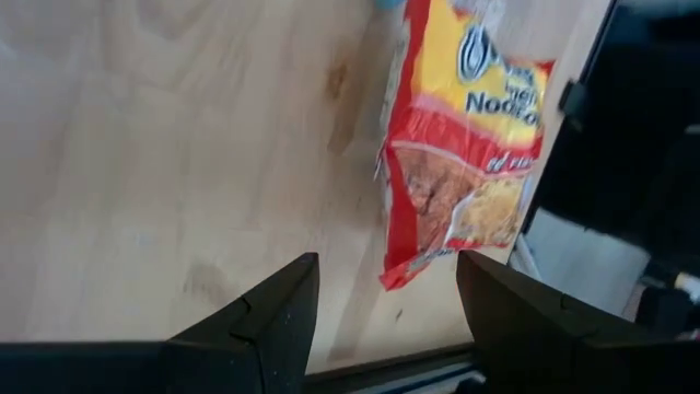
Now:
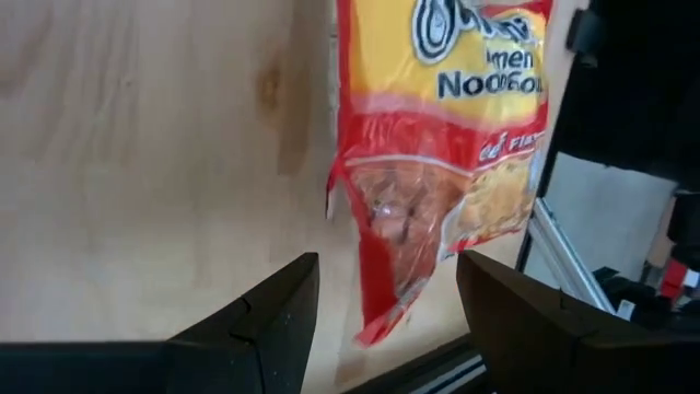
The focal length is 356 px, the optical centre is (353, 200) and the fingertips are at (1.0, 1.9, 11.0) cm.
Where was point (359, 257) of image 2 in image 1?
[390, 216]
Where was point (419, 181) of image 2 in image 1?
[442, 171]
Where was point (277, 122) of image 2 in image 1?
[335, 110]
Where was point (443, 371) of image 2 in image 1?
[422, 370]
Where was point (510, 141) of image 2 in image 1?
[511, 160]
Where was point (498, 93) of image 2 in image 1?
[508, 117]
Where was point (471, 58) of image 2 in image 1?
[494, 86]
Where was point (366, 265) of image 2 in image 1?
[395, 224]
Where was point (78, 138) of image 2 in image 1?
[201, 85]
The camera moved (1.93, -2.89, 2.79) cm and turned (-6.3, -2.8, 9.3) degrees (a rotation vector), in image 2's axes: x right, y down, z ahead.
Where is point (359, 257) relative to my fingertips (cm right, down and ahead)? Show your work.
Match in image 1: (390, 216)
Lens distortion: small
Without the rotation = (390, 216) rotated by (6.3, 2.8, -9.3) degrees = (407, 169)
Disparity in y = 169 - 257 = -88 px
Pixels from centre = 169 - 200 = -31 px
Depth = (focal length * move down - pixels from centre * move ahead) / disparity = (356 * (-2.89) - (-31) * 2.79) / (-88) = (-1028.84 - (-86.49)) / (-88) = -942.35 / (-88) = 10.7 cm
Right of the camera = (x - centre x) * depth / focal length = (359 - 353) * 10.7 / 356 = 0.2 cm
Down from the camera = (y - centre y) * depth / focal length = (257 - 200) * 10.7 / 356 = 1.7 cm
From the fingertips = (right, down, depth) - fingertips = (0.2, 1.7, 10.7) - (1.0, 1.9, 11.0) = (-0.8, -0.2, -0.3) cm
Between the fingers? yes
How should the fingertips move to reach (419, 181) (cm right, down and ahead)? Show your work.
Match in image 1: (442, 171)
Lens distortion: small
Without the rotation = (442, 171) rotated by (6.3, 2.8, -9.3) degrees = (453, 115)
Disparity in y = 115 - 181 = -66 px
Pixels from centre = 115 - 200 = -85 px
Depth = (focal length * move down - pixels from centre * move ahead) / disparity = (356 * (-2.89) - (-85) * 2.79) / (-66) = (-1028.84 - (-237.15)) / (-66) = -791.69 / (-66) = 12.0 cm
Right of the camera = (x - centre x) * depth / focal length = (419 - 353) * 12.0 / 356 = 2.2 cm
Down from the camera = (y - centre y) * depth / focal length = (181 - 200) * 12.0 / 356 = -0.6 cm
From the fingertips = (right, down, depth) - fingertips = (2.2, -0.6, 12.0) - (1.0, 1.9, 11.0) = (1.2, -2.5, 1.0) cm
Between the fingers? no
